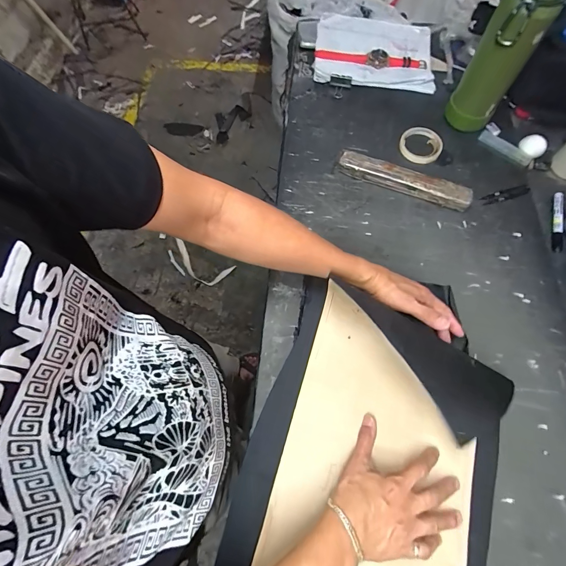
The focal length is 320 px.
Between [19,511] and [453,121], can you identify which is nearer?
[19,511]

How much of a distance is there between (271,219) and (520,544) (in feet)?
1.752

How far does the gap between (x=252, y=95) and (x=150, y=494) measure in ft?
7.055

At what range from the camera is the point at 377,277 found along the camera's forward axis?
450 mm

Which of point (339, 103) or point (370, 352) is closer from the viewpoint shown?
point (370, 352)

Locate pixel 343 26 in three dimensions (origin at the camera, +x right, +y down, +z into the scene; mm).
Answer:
(151, -637, 735)

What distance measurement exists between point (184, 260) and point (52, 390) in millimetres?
1381

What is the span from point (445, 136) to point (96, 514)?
77.4cm

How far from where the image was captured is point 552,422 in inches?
18.20

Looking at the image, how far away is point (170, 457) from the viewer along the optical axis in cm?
27.3

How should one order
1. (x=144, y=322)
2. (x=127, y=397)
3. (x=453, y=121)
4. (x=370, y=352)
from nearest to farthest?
(x=127, y=397) → (x=144, y=322) → (x=370, y=352) → (x=453, y=121)

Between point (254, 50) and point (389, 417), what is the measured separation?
248.8cm

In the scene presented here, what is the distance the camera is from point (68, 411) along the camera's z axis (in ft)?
0.754

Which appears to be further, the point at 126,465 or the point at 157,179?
the point at 157,179

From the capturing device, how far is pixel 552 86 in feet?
1.933

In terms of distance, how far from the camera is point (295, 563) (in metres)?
0.345

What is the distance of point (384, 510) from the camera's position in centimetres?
38.7

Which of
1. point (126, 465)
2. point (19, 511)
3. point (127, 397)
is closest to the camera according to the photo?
point (19, 511)

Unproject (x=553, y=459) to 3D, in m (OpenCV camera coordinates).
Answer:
(0.390, 0.253, 0.445)

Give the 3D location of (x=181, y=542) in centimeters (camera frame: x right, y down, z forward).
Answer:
(-8.9, 23.2, 31.2)

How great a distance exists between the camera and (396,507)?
39.2 centimetres

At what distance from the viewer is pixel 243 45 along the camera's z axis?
216.3 centimetres

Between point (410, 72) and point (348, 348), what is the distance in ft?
2.230
